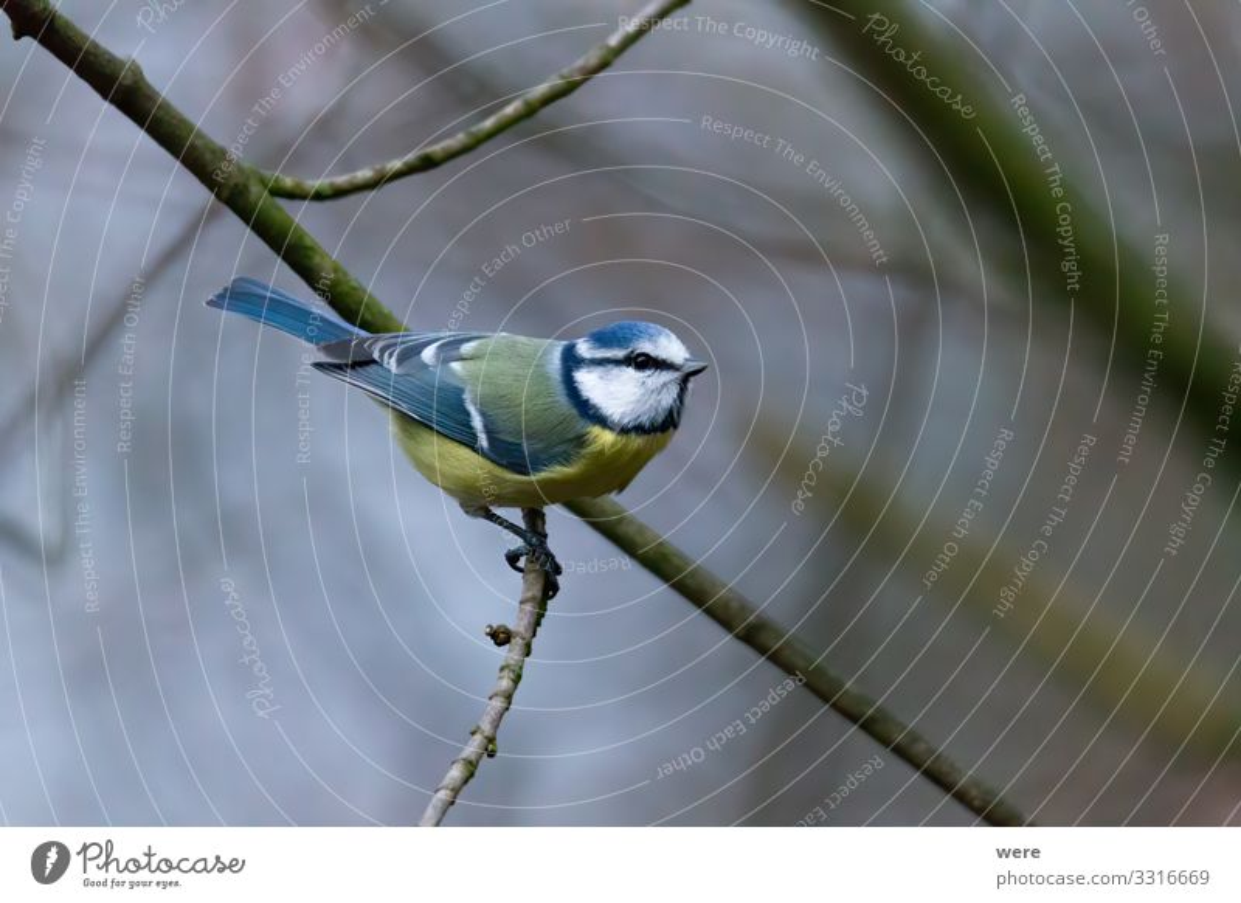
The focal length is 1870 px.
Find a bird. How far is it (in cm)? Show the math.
Location: (500, 404)
Edge pixels: (207, 301), (667, 441)
Size in the image = sqrt((667 - 207)**2 + (441 - 301)**2) = 481 px
Actual size ~ 10.5 cm
Distance from the camera = focal length * actual size / size in the image = 1870 * 10.5 / 481 = 40.8 cm
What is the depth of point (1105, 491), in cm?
43.9
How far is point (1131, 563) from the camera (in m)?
0.436
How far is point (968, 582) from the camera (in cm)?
43.9
